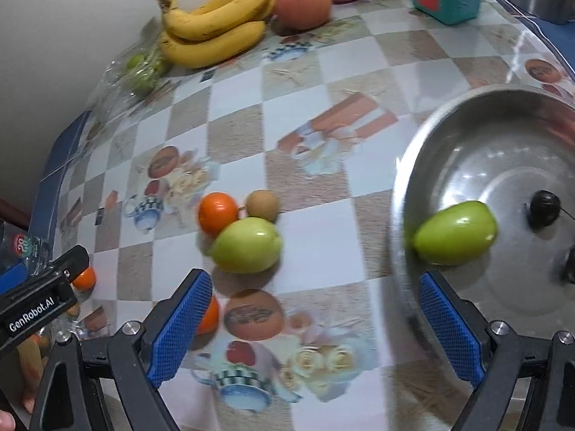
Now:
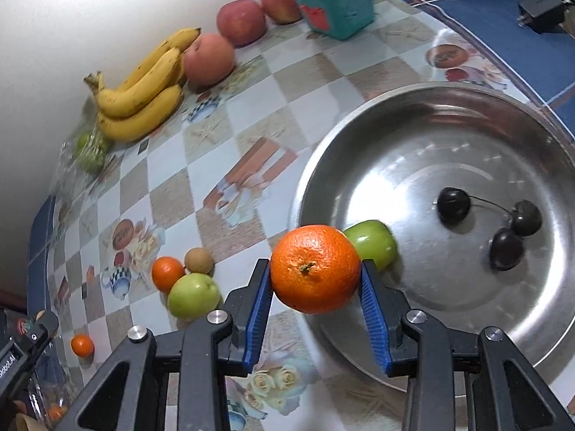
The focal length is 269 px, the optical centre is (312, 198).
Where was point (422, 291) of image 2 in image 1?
[501, 289]
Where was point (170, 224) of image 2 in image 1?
[229, 160]
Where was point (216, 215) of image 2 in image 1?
[291, 160]
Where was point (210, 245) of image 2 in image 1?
[277, 191]
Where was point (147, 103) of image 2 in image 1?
[225, 31]
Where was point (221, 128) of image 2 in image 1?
[310, 72]
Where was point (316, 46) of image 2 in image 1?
[420, 22]
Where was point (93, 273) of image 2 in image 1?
[115, 198]
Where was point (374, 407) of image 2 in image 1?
[426, 404]
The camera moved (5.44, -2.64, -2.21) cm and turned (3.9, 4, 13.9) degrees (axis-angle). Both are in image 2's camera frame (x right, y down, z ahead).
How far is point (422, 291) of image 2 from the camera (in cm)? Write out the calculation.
In image 1: (501, 289)
Lens distortion: too large to triangulate
Depth by eye ≈ 17.2 cm
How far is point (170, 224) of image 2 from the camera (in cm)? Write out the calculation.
In image 1: (229, 160)
Lens distortion: too large to triangulate
Depth by eye ≈ 26.4 cm
